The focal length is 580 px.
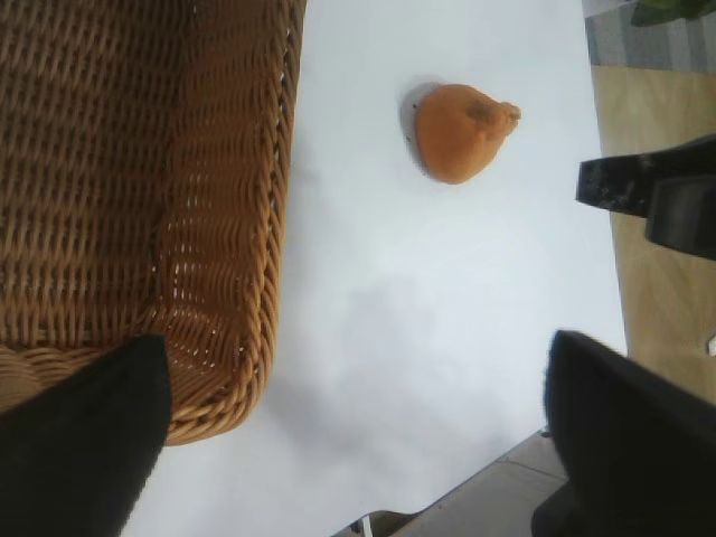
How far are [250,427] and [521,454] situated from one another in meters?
0.279

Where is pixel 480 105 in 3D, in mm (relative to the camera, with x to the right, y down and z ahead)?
(92, -118, 462)

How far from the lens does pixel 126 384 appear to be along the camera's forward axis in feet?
0.332

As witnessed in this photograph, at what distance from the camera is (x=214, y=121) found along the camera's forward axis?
11.70 inches

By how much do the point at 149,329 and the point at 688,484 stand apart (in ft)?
0.902

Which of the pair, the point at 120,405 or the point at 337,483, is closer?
the point at 120,405

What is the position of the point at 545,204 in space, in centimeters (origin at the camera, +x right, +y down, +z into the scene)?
(18.4, -5.0, 58.9)

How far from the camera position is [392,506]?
43.9 cm

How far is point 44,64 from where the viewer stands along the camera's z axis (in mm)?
277

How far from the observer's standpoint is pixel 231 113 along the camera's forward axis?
0.288 m

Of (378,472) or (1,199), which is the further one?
(378,472)

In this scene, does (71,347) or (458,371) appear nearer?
(71,347)

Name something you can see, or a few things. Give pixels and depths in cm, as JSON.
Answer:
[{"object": "orange", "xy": [459, 128], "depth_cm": 45.3}, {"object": "basket", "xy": [147, 201], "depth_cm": 30.6}]

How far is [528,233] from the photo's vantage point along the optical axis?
56.8 centimetres

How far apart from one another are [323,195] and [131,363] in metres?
0.310

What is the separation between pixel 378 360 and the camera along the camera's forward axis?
0.436 meters

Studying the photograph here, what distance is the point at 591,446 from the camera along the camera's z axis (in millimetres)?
104

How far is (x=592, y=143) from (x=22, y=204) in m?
0.575
